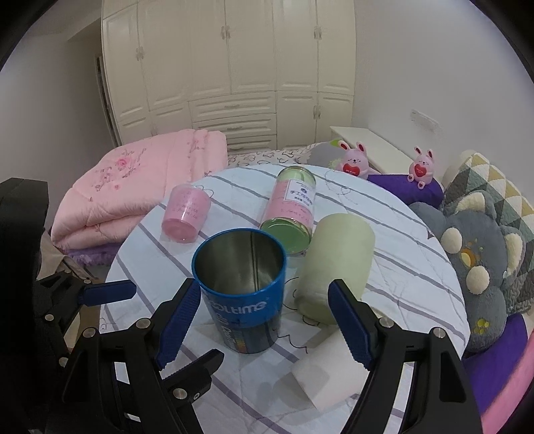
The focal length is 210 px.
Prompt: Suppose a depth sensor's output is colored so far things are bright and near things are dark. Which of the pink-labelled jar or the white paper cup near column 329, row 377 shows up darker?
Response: The white paper cup

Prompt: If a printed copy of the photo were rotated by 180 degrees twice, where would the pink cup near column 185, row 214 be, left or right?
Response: Left

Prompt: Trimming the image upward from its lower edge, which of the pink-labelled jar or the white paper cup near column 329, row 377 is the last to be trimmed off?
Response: The pink-labelled jar

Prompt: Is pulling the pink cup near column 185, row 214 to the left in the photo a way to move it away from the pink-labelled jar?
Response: Yes

